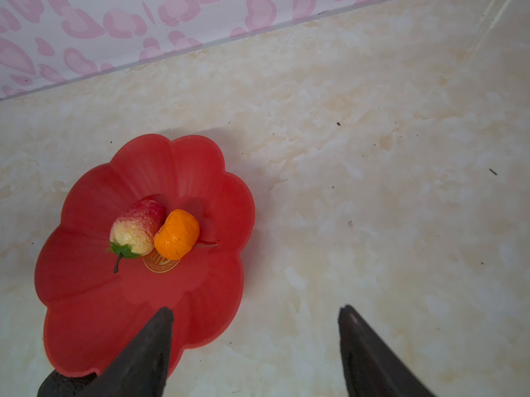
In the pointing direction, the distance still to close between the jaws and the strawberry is sixteen centimetres.
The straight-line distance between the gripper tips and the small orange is eighteen centimetres.
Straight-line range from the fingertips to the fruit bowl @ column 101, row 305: twenty-six centimetres.
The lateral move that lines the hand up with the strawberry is thirteen centimetres left.
